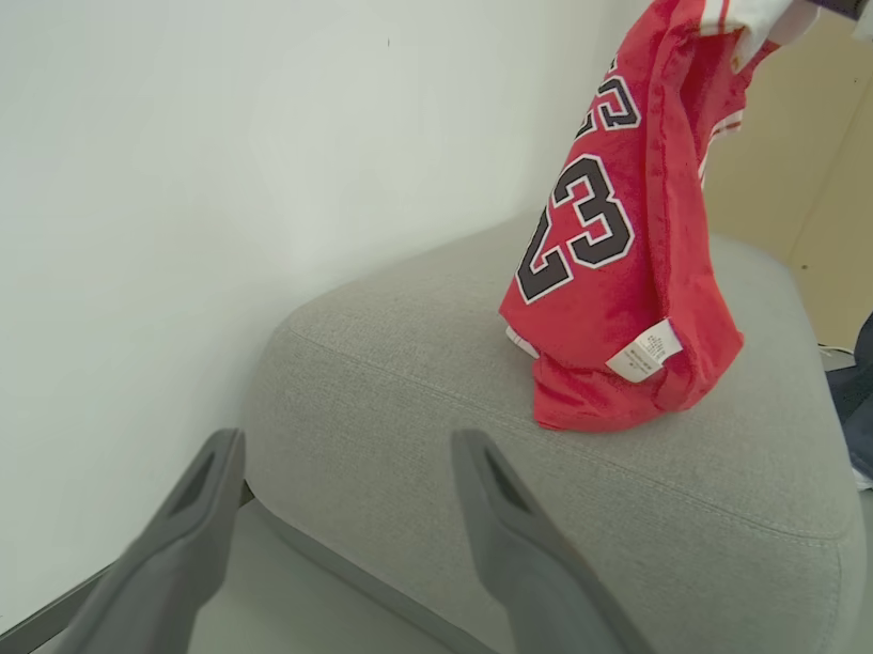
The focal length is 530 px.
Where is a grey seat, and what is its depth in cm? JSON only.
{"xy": [703, 500], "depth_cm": 35.5}
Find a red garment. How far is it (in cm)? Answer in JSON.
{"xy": [612, 274], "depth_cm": 35.8}
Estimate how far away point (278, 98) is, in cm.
51.7
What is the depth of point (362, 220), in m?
0.71
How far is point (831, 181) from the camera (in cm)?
136.8
